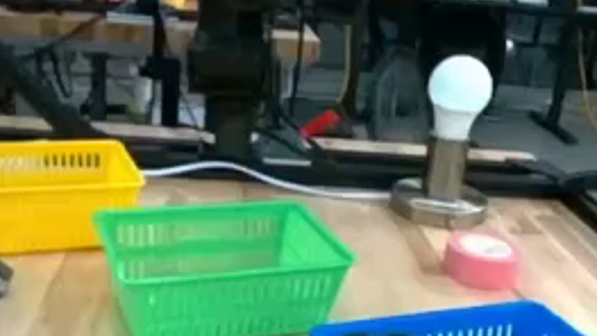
From the lens, the spot at <477, 255> is about 58.2 centimeters away.
Of the spot at <237, 82> and the spot at <582, 312>, the one farther from the camera is the spot at <237, 82>.
Along the camera's viewing axis, the spot at <132, 221> is 51.8 centimeters out.
Of the spot at <577, 76> and the spot at <480, 5>, the camera is closer to the spot at <480, 5>.
Measured point to point, the spot at <577, 76> and the spot at <477, 255> are 409.9 centimeters apart.
